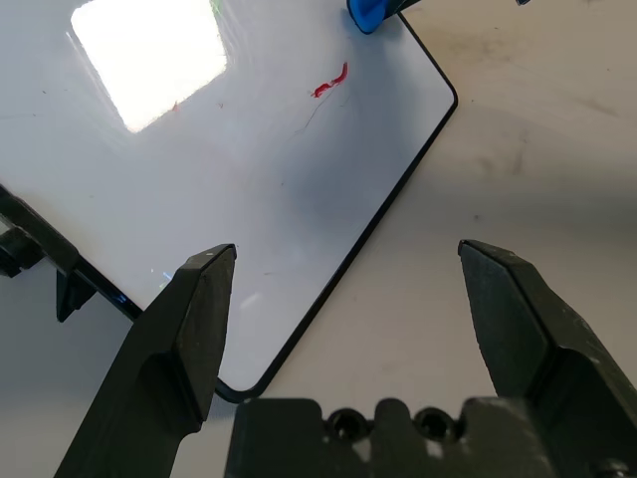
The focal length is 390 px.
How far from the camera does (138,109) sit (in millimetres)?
187

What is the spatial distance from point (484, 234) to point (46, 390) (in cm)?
25.2

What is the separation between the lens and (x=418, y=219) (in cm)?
25.7

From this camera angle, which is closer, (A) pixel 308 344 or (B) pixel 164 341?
(B) pixel 164 341

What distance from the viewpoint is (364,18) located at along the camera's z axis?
11.05 inches

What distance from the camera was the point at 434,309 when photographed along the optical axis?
214 mm

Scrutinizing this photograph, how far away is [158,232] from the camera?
0.178m

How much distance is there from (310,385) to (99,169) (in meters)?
0.136

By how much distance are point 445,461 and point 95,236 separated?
6.32 inches

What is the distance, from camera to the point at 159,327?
0.256ft

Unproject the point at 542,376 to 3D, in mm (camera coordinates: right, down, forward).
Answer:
(43, 26, 76)

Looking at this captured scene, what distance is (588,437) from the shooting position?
6.8cm

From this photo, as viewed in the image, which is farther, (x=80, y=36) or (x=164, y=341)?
(x=80, y=36)

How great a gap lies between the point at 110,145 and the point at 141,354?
0.136m

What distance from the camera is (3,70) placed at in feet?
0.531

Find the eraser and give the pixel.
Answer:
(370, 11)

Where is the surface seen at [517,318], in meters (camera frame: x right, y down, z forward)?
(0.042, 0.017, 0.085)

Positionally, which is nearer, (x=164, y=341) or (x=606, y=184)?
(x=164, y=341)
